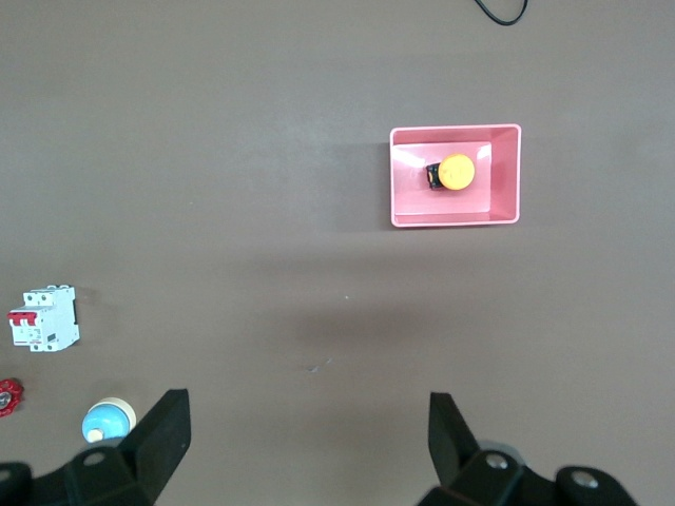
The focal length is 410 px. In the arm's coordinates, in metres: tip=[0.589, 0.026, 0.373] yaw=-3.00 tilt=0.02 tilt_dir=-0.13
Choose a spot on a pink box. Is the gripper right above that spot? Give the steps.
Pink box: pixel (490, 200)
Spot straight below the gripper: (335, 268)
Gap right in the image ~ 0.200 m
Gap up in the image ~ 0.088 m
Image right, in the arm's axes = (cos(yaw), sin(yaw)) = (cos(-3.00), sin(-3.00)) = (-0.990, -0.141)
Image up, in the arm's axes = (-sin(yaw), cos(yaw)) = (0.141, -0.990)
Move = gap right * image right + gap up * image up = 0.200 * (-0.990, -0.141) + 0.088 * (0.141, -0.990) = (-0.186, -0.115) m
Target = tip + move = (0.589, 0.026) + (-0.186, -0.115) = (0.403, -0.089) m
Length of the move = sqrt((-0.186)**2 + (-0.115)**2) = 0.219 m
Lined up (within 0.02 m)? 0.219 >= 0.02, so no
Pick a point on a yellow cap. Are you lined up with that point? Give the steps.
Yellow cap: pixel (456, 169)
Spot straight below the gripper: (335, 268)
Gap right in the image ~ 0.133 m
Gap up in the image ~ 0.120 m
Image right, in the arm's axes = (cos(yaw), sin(yaw)) = (cos(-3.00), sin(-3.00)) = (-0.990, -0.141)
Image up, in the arm's axes = (-sin(yaw), cos(yaw)) = (0.141, -0.990)
Move = gap right * image right + gap up * image up = 0.133 * (-0.990, -0.141) + 0.120 * (0.141, -0.990) = (-0.115, -0.138) m
Target = tip + move = (0.589, 0.026) + (-0.115, -0.138) = (0.474, -0.112) m
Length of the move = sqrt((-0.115)**2 + (-0.138)**2) = 0.180 m
Lined up (within 0.02 m)? 0.180 >= 0.02, so no
